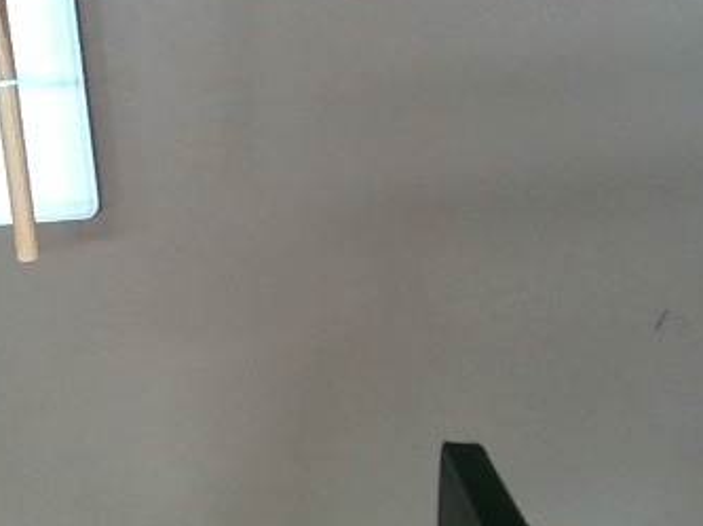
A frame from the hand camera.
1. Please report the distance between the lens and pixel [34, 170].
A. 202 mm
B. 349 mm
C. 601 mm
C. 601 mm
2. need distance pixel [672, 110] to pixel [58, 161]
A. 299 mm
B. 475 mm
B. 475 mm
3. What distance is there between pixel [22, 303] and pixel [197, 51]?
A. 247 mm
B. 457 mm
A. 247 mm
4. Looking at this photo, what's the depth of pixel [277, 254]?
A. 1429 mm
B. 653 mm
B. 653 mm
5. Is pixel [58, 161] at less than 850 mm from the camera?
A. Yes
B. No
A. Yes
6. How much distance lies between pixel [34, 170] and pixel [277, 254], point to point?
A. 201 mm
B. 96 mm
A. 201 mm
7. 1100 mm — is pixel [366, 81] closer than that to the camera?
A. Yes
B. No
A. Yes
